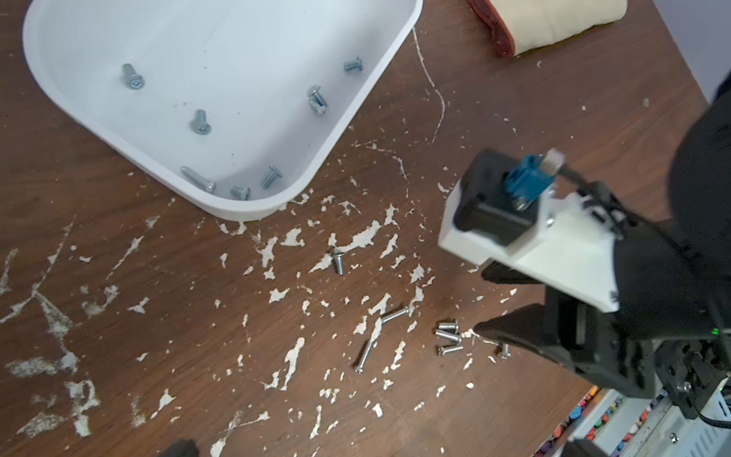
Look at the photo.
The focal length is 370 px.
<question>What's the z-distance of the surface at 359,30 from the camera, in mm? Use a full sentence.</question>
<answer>The surface at 359,30 is at a depth of 340 millimetres.</answer>
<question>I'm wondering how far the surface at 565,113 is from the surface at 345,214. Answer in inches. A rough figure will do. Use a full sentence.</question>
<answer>The straight-line distance between the surface at 345,214 and the surface at 565,113 is 11 inches.</answer>
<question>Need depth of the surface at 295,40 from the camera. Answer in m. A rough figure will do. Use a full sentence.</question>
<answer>From the viewpoint of this photo, the surface at 295,40 is 0.32 metres away.</answer>
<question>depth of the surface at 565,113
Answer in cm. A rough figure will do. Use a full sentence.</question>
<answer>In this image, the depth of the surface at 565,113 is roughly 42 centimetres.</answer>
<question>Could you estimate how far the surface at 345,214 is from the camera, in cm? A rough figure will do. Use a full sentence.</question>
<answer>The camera sees the surface at 345,214 at a depth of 30 centimetres.</answer>
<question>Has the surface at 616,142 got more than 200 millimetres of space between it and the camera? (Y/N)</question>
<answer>Y</answer>
